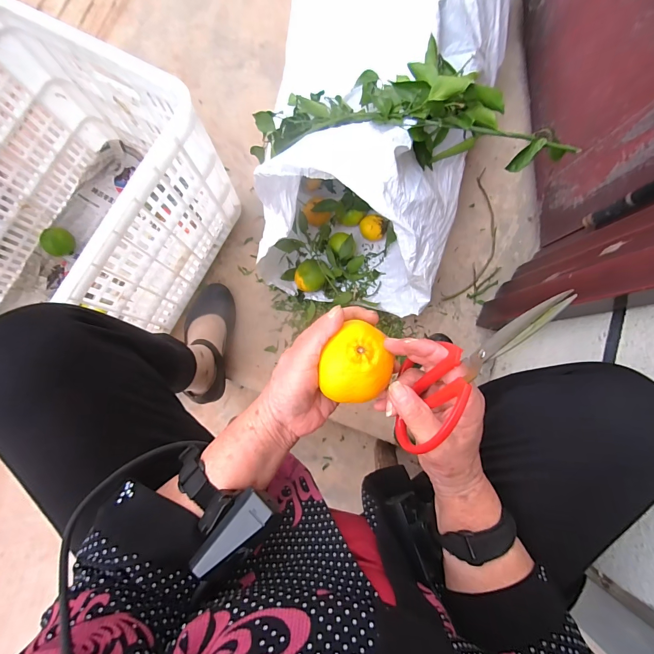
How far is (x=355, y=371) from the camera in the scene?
28.1cm

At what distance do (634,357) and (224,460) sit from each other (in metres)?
0.485

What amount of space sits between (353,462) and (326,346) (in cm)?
58.5

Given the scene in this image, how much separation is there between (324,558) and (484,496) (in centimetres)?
14.7

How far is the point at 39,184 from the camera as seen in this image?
654 mm

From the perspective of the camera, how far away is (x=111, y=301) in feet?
1.671

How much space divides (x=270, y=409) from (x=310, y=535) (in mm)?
128

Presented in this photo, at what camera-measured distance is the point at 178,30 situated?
2.638ft

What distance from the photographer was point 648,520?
1.113 ft

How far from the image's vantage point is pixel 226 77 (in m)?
0.788

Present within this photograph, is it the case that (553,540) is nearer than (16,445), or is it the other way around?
(16,445)

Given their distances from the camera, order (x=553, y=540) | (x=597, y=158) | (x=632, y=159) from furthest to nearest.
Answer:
(x=597, y=158) → (x=632, y=159) → (x=553, y=540)

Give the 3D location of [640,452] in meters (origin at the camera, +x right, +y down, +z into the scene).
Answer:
(0.276, 0.110, 0.294)

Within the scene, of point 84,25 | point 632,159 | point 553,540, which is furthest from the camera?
point 84,25

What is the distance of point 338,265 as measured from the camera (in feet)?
2.294

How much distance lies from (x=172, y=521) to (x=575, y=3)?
1.008 meters

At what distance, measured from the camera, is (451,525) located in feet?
0.959

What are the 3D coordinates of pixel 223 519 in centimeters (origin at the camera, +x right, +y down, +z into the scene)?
(-8.0, 14.9, 25.9)

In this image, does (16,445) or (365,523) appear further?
(365,523)

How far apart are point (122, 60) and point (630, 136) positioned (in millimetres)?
751

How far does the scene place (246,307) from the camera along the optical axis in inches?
28.82

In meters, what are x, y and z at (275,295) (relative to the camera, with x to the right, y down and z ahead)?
(-0.114, -0.068, 0.732)

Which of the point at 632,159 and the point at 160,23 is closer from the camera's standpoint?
the point at 632,159
